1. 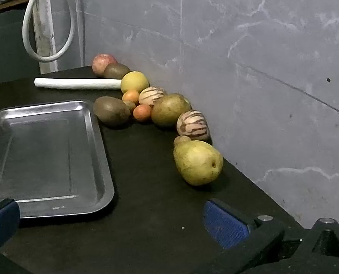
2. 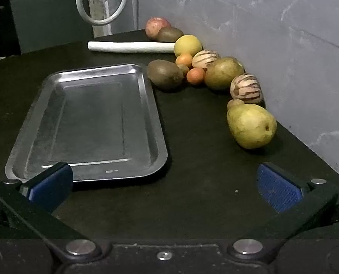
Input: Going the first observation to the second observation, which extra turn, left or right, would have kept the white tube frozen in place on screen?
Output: right
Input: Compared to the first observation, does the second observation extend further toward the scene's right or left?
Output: left
